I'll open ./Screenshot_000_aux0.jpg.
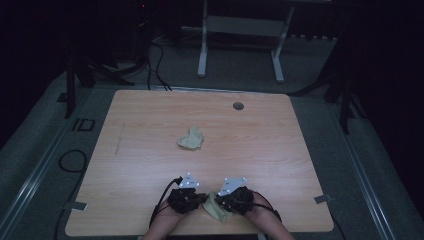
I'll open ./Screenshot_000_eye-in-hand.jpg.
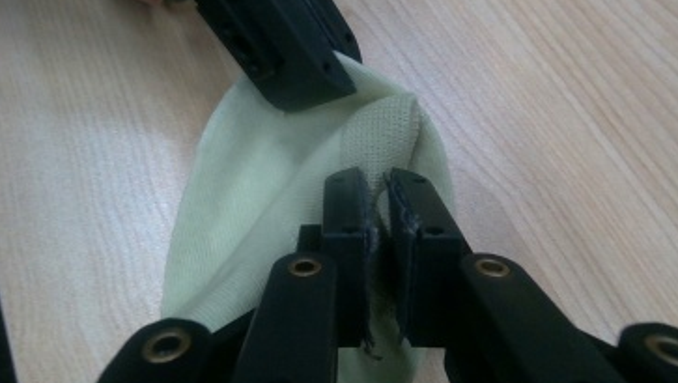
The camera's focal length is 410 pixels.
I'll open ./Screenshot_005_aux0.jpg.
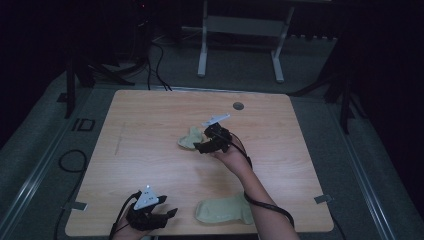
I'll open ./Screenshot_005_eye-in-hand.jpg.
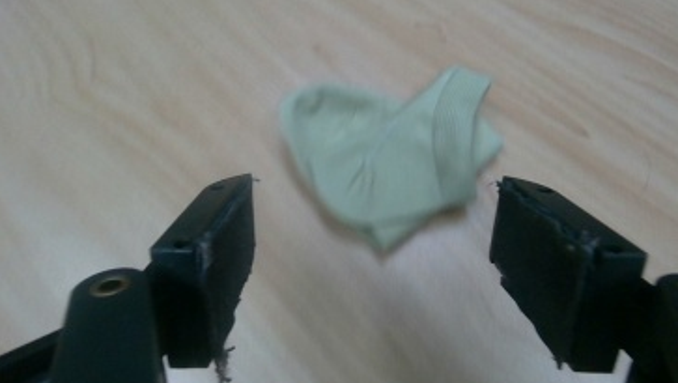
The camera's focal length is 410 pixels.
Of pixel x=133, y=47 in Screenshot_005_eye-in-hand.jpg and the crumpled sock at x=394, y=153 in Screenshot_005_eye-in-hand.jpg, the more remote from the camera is pixel x=133, y=47 in Screenshot_005_eye-in-hand.jpg.
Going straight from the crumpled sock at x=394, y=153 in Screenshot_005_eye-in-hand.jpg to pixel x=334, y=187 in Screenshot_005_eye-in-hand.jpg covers 0.032 m.
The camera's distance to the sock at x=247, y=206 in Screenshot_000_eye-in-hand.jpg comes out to 0.099 m.
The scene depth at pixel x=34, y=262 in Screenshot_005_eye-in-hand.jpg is 0.184 m.
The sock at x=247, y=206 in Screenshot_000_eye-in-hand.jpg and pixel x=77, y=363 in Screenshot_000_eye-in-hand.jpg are 0.059 m apart.
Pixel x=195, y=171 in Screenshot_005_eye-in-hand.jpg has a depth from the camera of 0.202 m.
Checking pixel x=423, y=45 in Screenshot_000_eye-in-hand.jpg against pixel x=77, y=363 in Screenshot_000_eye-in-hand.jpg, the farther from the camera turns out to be pixel x=423, y=45 in Screenshot_000_eye-in-hand.jpg.
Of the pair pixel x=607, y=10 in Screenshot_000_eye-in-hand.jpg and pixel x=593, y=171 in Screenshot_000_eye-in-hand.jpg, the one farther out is pixel x=607, y=10 in Screenshot_000_eye-in-hand.jpg.
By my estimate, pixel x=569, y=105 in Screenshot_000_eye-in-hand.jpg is 0.134 m from the camera.
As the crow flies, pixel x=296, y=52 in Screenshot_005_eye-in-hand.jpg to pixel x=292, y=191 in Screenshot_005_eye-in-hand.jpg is 0.088 m.
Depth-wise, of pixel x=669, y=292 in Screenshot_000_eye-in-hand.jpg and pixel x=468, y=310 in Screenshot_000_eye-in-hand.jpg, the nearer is pixel x=468, y=310 in Screenshot_000_eye-in-hand.jpg.
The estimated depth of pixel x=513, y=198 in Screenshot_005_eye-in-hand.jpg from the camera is 0.092 m.
